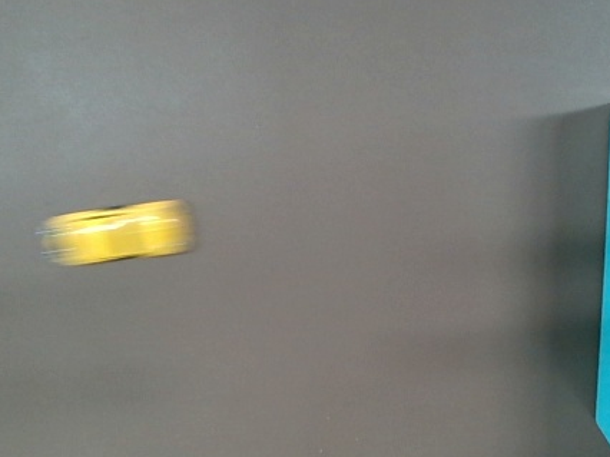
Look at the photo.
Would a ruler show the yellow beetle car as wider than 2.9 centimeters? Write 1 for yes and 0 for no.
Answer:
1
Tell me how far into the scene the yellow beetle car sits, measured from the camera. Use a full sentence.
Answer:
The yellow beetle car sits 49.3 centimeters from the camera.
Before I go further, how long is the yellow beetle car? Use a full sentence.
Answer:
Measured end to end, the yellow beetle car is approximately 14.1 centimeters.
